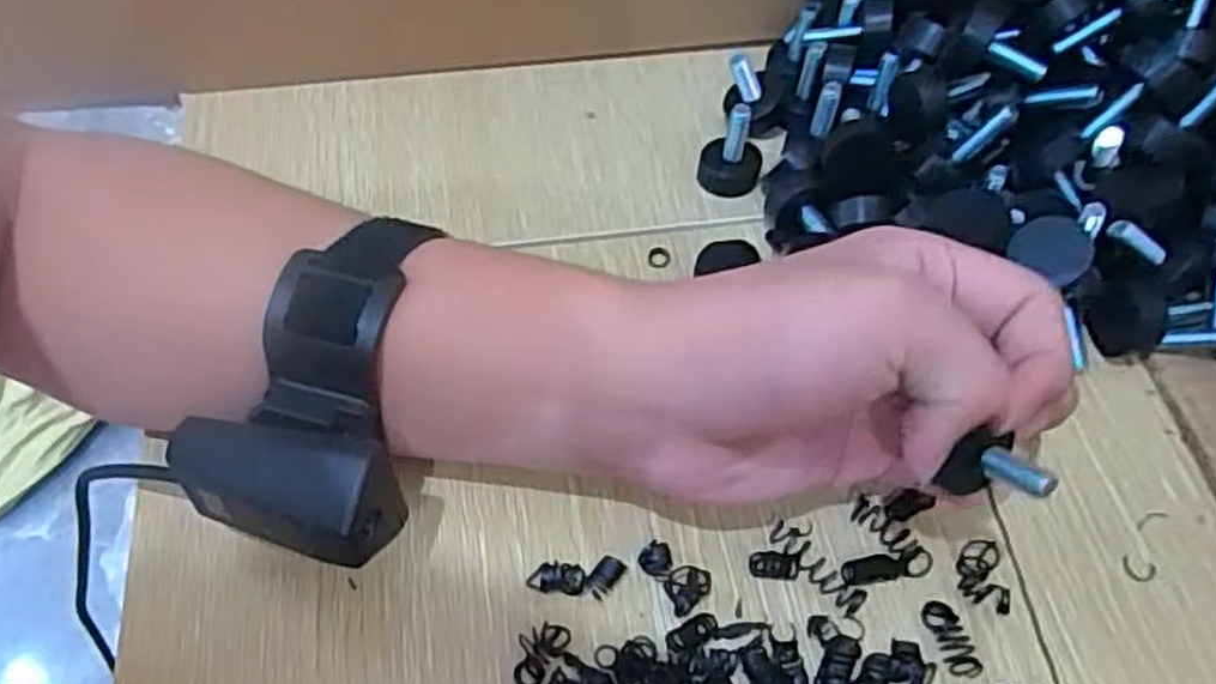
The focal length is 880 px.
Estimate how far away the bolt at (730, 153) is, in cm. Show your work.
Edge pixels: (736, 104), (736, 198)
True span ≈ 3.8 cm
Span in pixels = 198 - 104 = 94 px
Distance = focal length × true span / span in pixels = 880 × 3.8 / 94 = 35.6 cm
